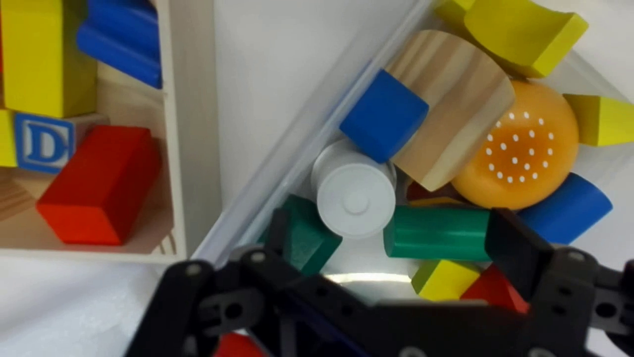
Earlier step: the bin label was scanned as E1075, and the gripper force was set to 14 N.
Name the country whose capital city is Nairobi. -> Kenya
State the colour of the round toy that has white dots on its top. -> The round toy with white dots is orange.
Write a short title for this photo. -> Gripper Over Colourful Toy Blocks
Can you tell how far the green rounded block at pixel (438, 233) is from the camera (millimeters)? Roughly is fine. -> About 197 mm
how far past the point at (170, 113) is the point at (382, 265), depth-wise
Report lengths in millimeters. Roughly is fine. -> About 86 mm
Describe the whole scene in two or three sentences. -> A black gripper reaches in from the bottom of the view over a clear plastic container holding colourful toy blocks, a white capped cylinder and an orange toy bun with white dots. To the left, a light wooden box holds more blocks in red, yellow and blue, including one with a letter on it. Both containers rest on a white surface.
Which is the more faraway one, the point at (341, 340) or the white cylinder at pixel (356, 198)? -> The white cylinder at pixel (356, 198)
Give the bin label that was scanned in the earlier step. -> E1075
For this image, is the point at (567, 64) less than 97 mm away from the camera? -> No
